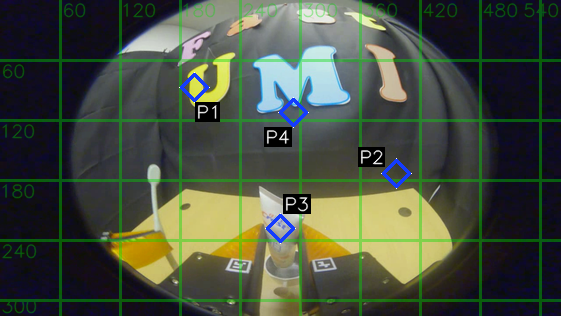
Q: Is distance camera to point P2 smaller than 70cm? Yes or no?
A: yes
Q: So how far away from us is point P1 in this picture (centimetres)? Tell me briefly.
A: Approximately 52.8cm.
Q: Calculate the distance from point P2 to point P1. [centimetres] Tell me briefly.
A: Just about 106.4cm.
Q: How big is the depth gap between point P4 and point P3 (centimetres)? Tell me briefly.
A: Approximately 36.7cm.
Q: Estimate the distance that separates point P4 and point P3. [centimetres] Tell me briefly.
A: 45.8cm or so.
